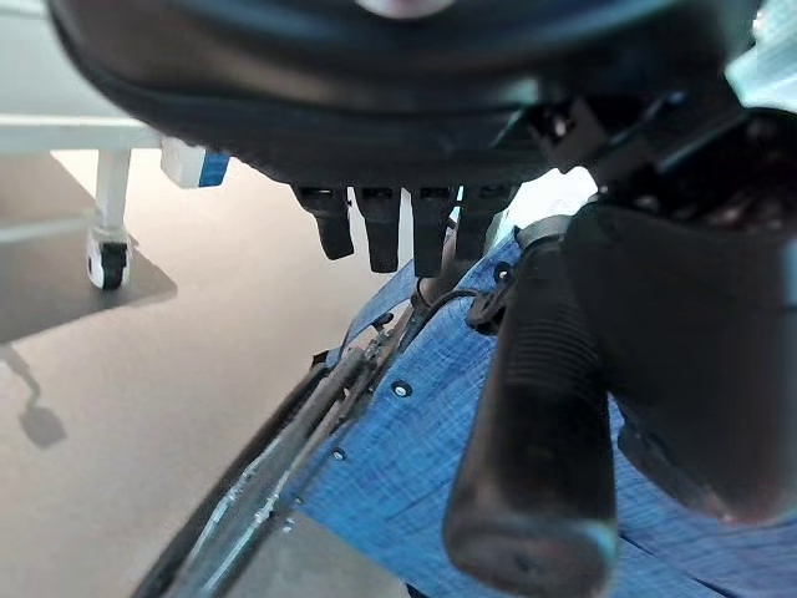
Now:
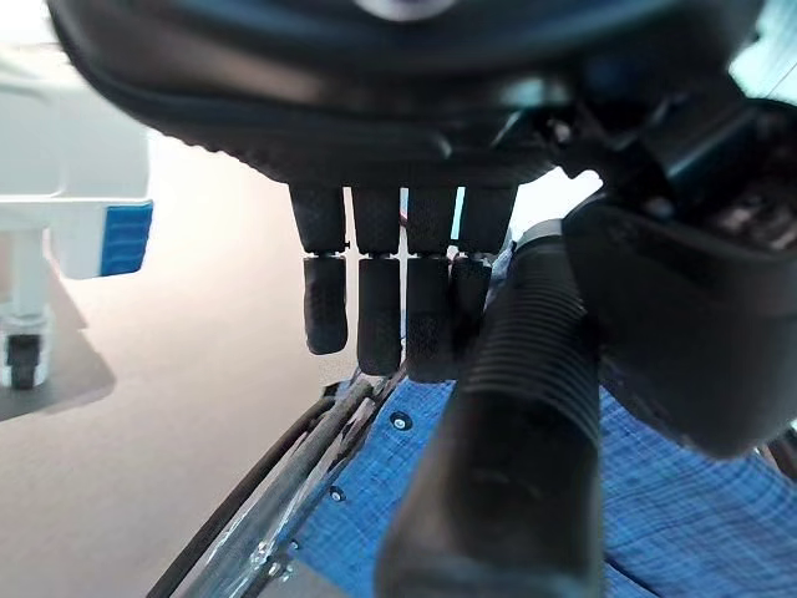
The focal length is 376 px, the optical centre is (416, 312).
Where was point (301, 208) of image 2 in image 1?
on the gripper
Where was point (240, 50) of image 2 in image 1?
on the gripper
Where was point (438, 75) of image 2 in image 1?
on the gripper
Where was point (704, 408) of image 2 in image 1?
on the gripper
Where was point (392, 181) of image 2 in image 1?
on the gripper
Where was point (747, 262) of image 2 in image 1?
on the gripper
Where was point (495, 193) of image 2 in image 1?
on the gripper
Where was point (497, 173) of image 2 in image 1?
on the gripper
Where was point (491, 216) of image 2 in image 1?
on the gripper
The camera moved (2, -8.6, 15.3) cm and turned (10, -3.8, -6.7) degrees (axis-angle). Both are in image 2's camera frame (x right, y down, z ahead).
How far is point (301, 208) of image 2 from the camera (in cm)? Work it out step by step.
In image 1: it moves with the camera, so can't triangulate
Depth ≈ 10.0 cm
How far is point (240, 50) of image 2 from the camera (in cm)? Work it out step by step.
In image 1: it moves with the camera, so can't triangulate
Depth ≈ 4.7 cm
